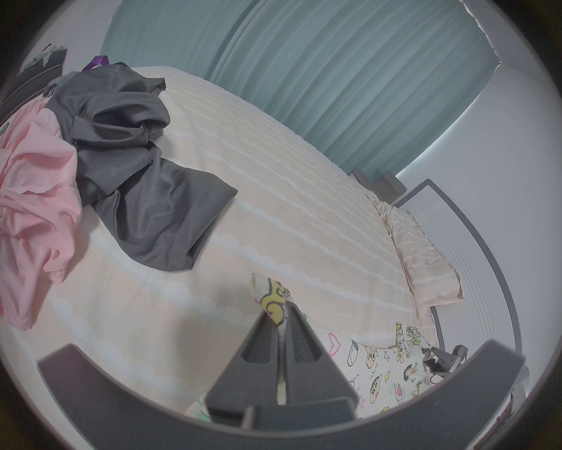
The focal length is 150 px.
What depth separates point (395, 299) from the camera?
339 millimetres

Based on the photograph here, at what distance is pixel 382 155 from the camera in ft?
3.755

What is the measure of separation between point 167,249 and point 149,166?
0.109m

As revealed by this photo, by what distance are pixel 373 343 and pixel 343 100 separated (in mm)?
1328

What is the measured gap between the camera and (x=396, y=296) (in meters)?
0.356

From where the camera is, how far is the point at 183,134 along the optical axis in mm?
241

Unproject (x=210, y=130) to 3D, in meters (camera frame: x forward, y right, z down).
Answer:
(0.309, -0.167, -0.227)

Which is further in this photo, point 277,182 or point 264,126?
point 264,126

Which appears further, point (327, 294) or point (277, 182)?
point (277, 182)

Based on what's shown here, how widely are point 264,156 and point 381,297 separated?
1.516 ft

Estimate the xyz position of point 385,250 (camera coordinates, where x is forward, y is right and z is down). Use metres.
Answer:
(0.507, 0.406, 0.099)

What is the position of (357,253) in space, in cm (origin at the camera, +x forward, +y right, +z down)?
(35.3, 19.5, 7.1)

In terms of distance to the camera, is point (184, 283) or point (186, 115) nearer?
point (184, 283)

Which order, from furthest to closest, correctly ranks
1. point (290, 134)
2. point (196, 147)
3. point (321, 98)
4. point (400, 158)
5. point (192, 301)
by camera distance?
point (400, 158) > point (321, 98) > point (290, 134) > point (196, 147) > point (192, 301)

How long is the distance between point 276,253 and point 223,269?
80 millimetres

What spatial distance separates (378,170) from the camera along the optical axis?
49.76 inches

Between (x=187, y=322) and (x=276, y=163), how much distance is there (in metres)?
0.388

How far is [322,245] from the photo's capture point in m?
0.284

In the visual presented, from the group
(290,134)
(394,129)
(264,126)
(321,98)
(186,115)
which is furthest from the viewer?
(394,129)

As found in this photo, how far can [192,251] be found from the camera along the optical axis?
0.133m

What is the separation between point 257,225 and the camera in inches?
8.71

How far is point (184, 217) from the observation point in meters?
0.126

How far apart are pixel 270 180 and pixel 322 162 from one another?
514mm
